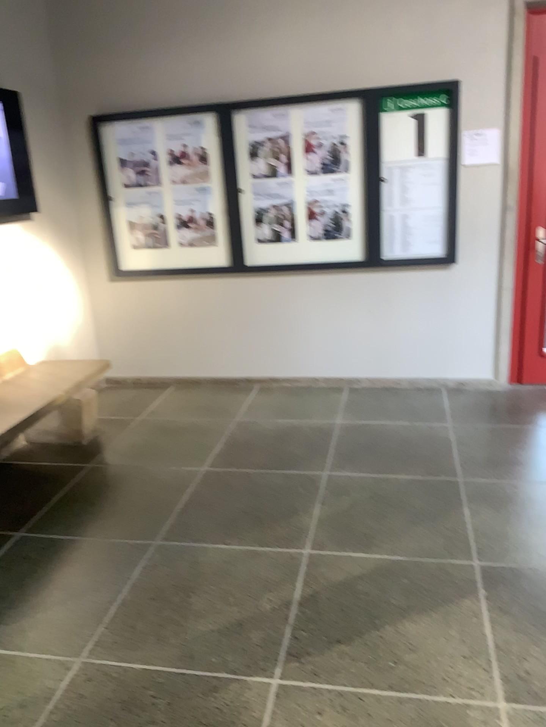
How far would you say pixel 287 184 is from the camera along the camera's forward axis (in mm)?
4152

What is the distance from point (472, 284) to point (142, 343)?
2479mm

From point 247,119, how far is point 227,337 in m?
1.54

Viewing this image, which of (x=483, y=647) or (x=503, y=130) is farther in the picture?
(x=503, y=130)

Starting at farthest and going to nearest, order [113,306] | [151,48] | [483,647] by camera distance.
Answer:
[113,306], [151,48], [483,647]

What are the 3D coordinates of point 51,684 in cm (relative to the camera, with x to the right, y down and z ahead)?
(-72, 105, 197)

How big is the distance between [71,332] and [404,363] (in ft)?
8.07

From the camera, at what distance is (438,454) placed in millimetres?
3344

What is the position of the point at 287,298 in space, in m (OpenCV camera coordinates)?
(0.09, -0.46, 4.41)

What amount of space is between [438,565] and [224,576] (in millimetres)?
851

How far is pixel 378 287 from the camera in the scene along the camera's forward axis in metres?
4.27

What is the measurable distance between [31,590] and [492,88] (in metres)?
3.71

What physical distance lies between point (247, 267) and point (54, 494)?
6.77 feet

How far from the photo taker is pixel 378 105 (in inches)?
152

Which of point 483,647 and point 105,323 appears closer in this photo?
point 483,647

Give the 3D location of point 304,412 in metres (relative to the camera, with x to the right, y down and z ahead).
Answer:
(0.20, 0.33, 4.01)

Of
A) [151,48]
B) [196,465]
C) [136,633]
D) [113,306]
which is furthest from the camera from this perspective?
[113,306]

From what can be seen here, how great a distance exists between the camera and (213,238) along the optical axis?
437cm

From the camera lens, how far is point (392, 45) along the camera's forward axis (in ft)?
12.4

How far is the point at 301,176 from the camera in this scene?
162 inches

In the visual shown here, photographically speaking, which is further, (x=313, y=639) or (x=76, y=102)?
(x=76, y=102)

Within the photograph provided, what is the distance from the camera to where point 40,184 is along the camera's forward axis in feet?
13.8

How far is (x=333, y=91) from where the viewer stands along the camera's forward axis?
391cm
